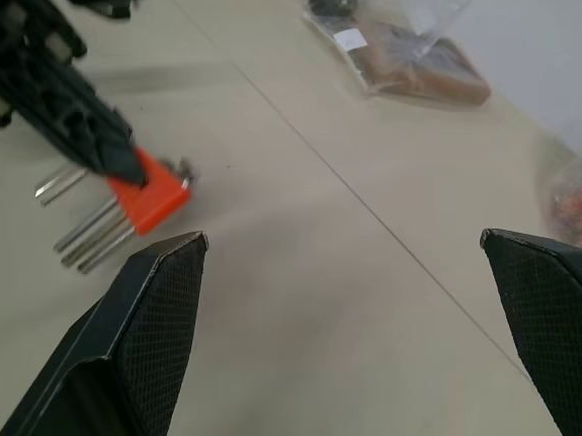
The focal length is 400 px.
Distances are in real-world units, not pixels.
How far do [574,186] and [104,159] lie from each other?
0.393 meters

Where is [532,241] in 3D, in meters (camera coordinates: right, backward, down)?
(0.050, -0.083, 0.005)

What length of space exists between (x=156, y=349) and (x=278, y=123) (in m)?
0.293

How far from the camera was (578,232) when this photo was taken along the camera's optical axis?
35.4 cm

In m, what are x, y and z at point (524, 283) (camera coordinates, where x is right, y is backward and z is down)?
(0.049, -0.083, 0.014)

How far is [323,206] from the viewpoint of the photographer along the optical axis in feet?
0.982

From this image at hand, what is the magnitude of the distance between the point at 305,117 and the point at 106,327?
322 millimetres

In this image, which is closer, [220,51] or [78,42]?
[78,42]

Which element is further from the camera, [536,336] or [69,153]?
[69,153]

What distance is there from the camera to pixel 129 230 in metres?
0.187

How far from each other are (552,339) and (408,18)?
494 millimetres

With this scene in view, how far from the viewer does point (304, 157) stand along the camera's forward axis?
12.89 inches

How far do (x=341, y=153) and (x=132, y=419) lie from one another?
1.004 feet

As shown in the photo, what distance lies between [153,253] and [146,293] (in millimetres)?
13

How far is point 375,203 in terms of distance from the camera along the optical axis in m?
0.321

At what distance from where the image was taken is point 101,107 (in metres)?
0.158

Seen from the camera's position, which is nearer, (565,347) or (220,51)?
(565,347)

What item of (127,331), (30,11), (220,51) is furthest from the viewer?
(220,51)

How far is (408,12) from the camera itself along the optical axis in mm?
482

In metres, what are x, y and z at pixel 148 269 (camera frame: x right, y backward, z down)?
(-0.025, -0.070, 0.009)

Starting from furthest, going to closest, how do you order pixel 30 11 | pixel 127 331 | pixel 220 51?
pixel 220 51, pixel 30 11, pixel 127 331

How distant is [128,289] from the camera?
6.6cm

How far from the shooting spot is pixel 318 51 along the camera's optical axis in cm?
44.5
